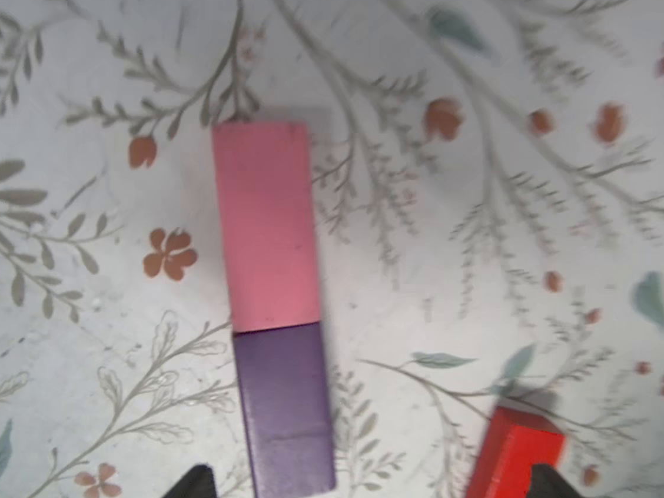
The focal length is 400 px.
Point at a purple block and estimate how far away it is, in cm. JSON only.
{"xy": [286, 414], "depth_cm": 13.3}
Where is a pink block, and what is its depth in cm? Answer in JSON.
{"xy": [264, 225], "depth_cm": 12.1}
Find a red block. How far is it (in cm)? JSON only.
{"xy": [501, 487], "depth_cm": 16.1}
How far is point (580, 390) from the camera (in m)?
0.182
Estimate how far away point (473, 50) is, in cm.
14.4
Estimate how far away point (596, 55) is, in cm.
15.6
